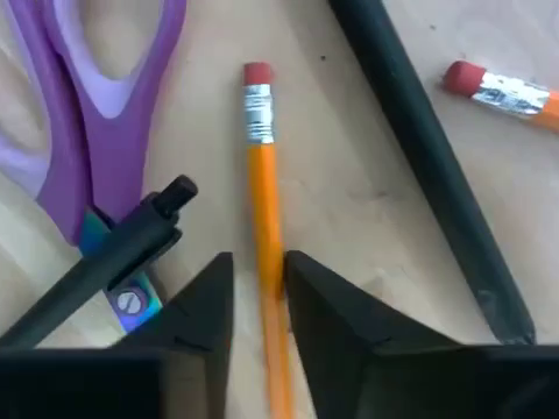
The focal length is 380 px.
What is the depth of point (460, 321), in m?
0.10
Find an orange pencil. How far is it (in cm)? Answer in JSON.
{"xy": [266, 221], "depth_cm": 9.5}
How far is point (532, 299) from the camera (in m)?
0.09
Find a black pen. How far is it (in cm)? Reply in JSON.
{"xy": [112, 270], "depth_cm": 10.1}
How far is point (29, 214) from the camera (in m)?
0.11
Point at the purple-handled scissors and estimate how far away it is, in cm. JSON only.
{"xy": [93, 105], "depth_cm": 9.1}
